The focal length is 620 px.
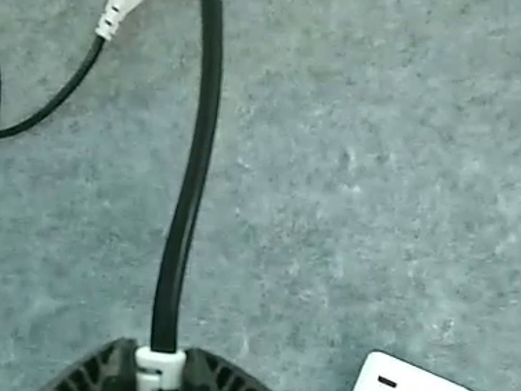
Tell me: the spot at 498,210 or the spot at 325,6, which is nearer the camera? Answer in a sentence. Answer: It looks like the spot at 498,210 is nearer.
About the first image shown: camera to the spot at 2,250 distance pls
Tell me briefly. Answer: 28.3 cm from the camera.
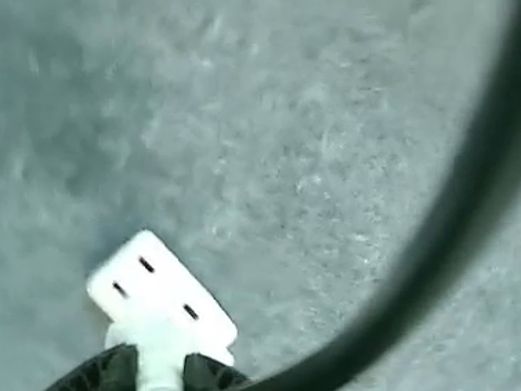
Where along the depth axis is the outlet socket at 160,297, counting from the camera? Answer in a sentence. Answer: The outlet socket at 160,297 sits about 20.7 cm away.
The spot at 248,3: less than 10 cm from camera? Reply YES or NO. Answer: NO
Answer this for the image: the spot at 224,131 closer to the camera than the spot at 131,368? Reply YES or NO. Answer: NO
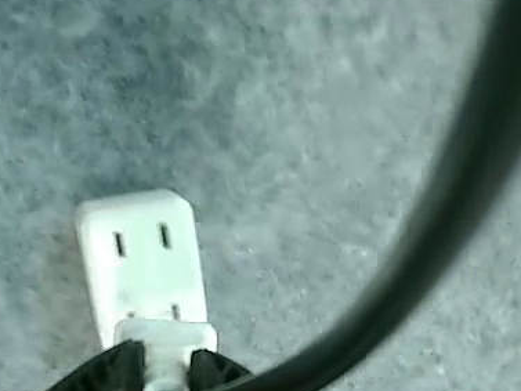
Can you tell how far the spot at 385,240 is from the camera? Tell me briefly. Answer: Roughly 21.0 cm from the viewpoint.
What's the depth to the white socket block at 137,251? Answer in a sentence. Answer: It's roughly 16.2 cm from the lens.
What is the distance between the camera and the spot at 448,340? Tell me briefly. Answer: 22.4 cm from the camera.
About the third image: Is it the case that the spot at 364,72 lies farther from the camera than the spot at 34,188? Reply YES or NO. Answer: YES
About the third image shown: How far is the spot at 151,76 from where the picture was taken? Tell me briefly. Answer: Depth: 17.5 cm.
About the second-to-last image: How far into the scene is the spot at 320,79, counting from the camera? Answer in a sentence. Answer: I'd say 23.9 cm.
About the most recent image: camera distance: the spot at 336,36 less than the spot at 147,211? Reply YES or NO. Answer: NO
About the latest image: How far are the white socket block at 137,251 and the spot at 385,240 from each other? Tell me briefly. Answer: ~8.8 cm
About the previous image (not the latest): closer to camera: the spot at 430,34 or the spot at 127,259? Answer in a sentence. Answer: That would be the spot at 127,259.
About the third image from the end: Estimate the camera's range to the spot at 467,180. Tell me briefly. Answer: Somewhere near 24.8 cm.
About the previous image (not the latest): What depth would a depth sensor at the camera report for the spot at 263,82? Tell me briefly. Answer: Roughly 23.5 cm from the viewpoint.
